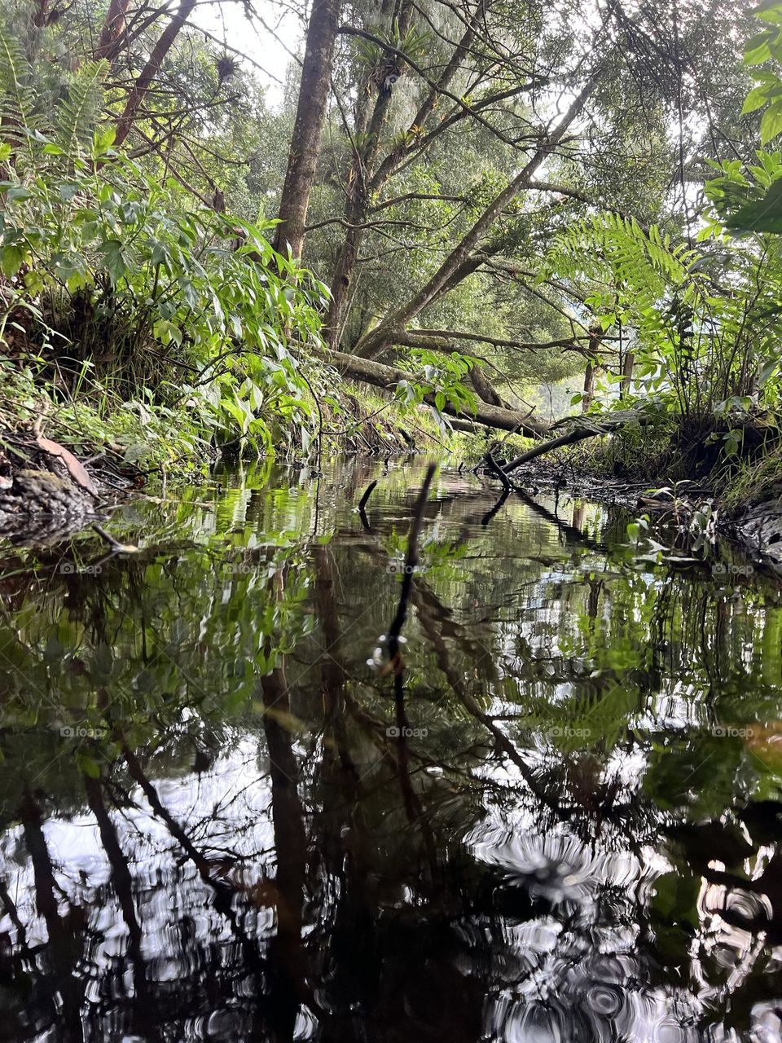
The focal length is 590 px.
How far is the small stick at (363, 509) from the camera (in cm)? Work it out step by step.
Edges: (374, 479), (366, 531)
Actual size ≈ 20.5 cm
Size in the image = √((374 - 366)² + (531 - 479)²) = 53 px
Depth = focal length × actual size / size in the image = 590 × 20.5 / 53 = 228.2 cm
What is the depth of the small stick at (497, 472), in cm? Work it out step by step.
Edges: (485, 453), (512, 491)
Actual size ≈ 31.5 cm
Size in the image = √((512 - 485)² + (491 - 453)²) = 47 px
Depth = focal length × actual size / size in the image = 590 × 31.5 / 47 = 395.4 cm
